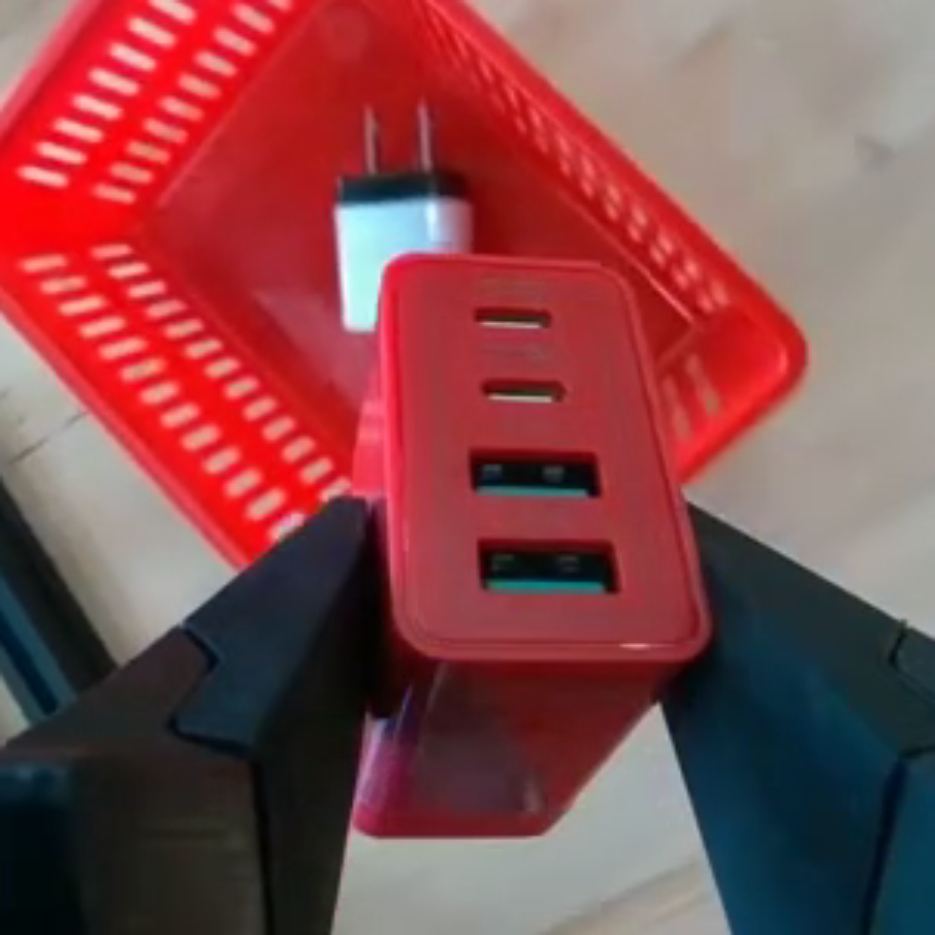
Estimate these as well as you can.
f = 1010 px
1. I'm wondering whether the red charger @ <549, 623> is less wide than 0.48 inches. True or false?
False.
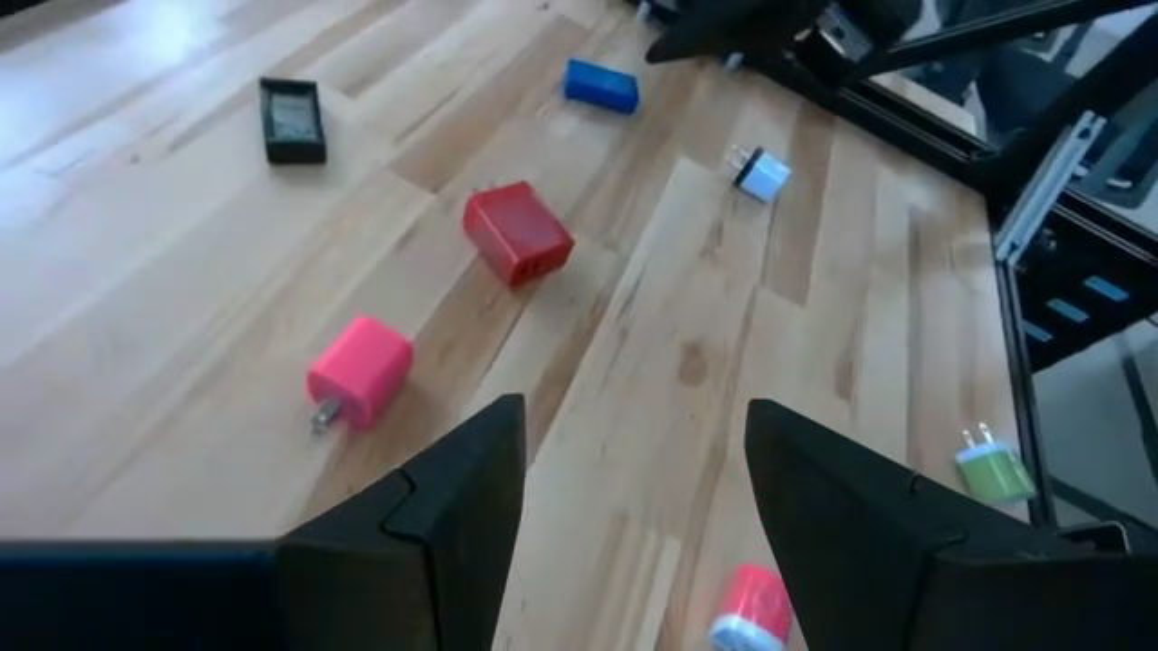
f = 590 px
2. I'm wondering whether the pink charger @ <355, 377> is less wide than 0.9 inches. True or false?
False.
